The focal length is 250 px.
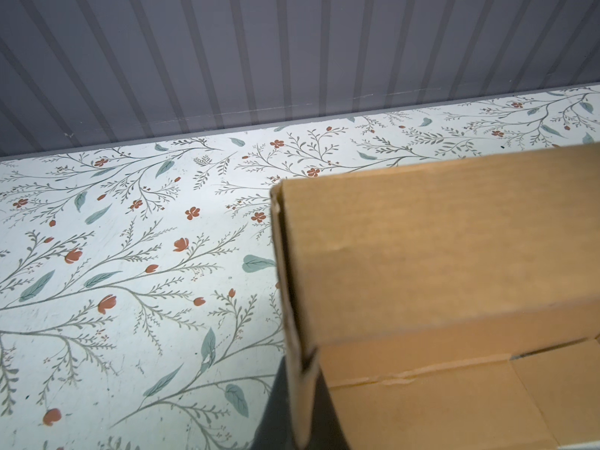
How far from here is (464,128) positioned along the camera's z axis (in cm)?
35.2

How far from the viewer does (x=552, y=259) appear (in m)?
0.06

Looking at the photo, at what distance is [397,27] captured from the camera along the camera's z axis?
34.7cm

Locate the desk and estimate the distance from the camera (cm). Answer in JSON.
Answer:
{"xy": [93, 253], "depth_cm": 24.8}

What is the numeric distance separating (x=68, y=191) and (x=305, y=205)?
37.1cm

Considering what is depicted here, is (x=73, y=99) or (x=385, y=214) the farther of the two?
(x=73, y=99)

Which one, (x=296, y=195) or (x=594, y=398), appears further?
(x=594, y=398)

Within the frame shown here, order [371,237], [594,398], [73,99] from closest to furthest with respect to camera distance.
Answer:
[371,237]
[594,398]
[73,99]

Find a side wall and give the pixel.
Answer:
[290,311]

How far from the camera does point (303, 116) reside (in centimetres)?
41.8

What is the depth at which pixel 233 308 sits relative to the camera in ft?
0.69

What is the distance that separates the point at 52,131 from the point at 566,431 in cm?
62.9

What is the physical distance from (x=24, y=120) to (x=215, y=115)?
0.27 metres

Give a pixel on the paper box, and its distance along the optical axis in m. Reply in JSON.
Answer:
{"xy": [463, 249], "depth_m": 0.059}

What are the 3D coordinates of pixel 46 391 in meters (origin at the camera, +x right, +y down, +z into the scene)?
(-0.180, 0.111, 0.177)

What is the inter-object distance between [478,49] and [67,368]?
597 millimetres

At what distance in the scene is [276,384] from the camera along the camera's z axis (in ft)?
0.26

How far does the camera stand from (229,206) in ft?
0.92

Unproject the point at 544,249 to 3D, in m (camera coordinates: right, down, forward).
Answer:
(0.057, 0.005, 0.059)

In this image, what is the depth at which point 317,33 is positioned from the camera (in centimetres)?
33.8
